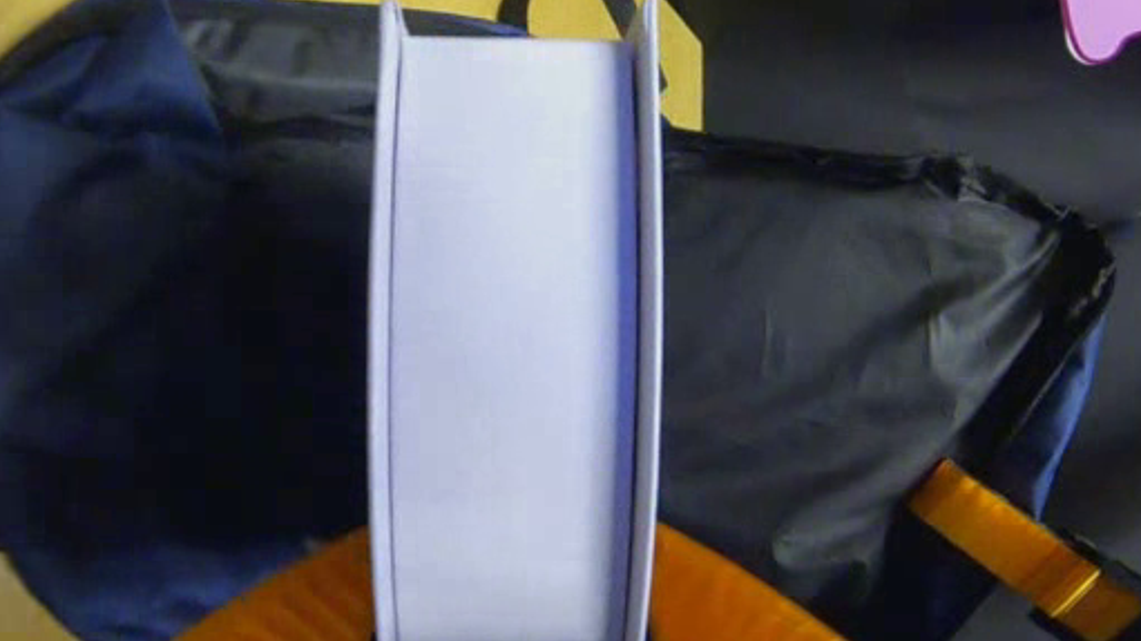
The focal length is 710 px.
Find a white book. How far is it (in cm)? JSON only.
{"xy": [510, 354], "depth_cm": 9.8}
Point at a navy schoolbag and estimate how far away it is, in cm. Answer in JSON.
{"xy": [128, 311], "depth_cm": 20.8}
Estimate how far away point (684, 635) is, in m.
0.093
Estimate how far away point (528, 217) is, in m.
0.100
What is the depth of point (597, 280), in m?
0.099
